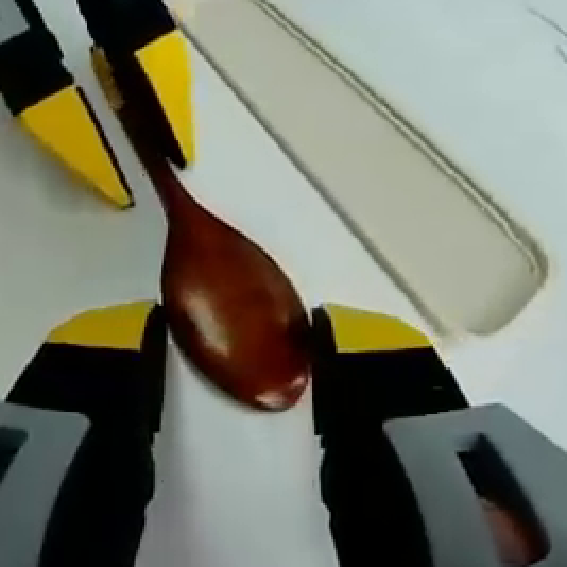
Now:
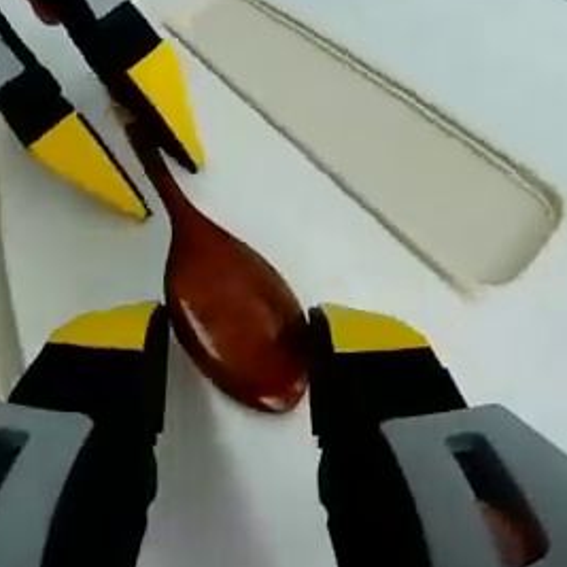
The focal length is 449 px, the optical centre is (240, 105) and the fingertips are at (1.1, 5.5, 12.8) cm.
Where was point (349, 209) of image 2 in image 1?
[337, 229]
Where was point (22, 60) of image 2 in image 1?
[27, 18]
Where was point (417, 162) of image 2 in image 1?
[409, 195]
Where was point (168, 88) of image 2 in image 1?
[173, 76]
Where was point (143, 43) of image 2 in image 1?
[156, 25]
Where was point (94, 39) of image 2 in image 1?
[105, 10]
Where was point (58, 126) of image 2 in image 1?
[55, 96]
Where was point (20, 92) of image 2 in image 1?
[19, 52]
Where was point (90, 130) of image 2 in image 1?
[86, 106]
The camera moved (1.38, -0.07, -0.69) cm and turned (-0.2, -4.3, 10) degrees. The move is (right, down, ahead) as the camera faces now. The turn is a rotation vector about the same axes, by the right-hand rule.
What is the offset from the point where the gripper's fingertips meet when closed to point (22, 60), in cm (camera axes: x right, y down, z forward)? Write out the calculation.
Same point in image 1: (27, 18)
Lens distortion: noticeable, but triangulation still works here
Corrected for the turn = (27, 18) rotated by (0.2, 4.3, -10) degrees = (55, 53)
Shift in x = 55 - 22 = 33 px
Pixels from centre = 55 - 240 = -185 px
Depth = (focal length * move right - pixels from centre * move ahead) / shift = (449 * 1.38 - (-185) * (-0.69)) / 33 = (619.62 - 127.65) / 33 = 491.97 / 33 = 14.9 cm
Right of the camera: about -7.9 cm
Down from the camera: about -1.6 cm
Offset = (right, down, depth) - fingertips = (-7.9, -1.6, 14.9) - (1.1, 5.5, 12.8) = (-9.0, -7.1, 2.1) cm
Would closing now pinch that exact spot? no
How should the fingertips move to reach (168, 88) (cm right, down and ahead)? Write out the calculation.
Same point in image 1: (173, 76)
Lens distortion: small
Corrected for the turn = (173, 76) rotated by (0.2, 4.3, -10) degrees = (203, 84)
Shift in x = 203 - 168 = 35 px
Pixels from centre = 203 - 240 = -37 px
Depth = (focal length * move right - pixels from centre * move ahead) / shift = (449 * 1.38 - (-37) * (-0.69)) / 35 = (619.62 - 25.53) / 35 = 594.09 / 35 = 17.0 cm
Right of the camera = (x - centre x) * depth / focal length = (168 - 240) * 17.0 / 449 = -2.7 cm
Down from the camera = (y - centre y) * depth / focal length = (88 - 105) * 17.0 / 449 = -0.6 cm
Offset = (right, down, depth) - fingertips = (-2.7, -0.6, 17.0) - (1.1, 5.5, 12.8) = (-3.8, -6.1, 4.2) cm
Would closing now pinch that exact spot? no
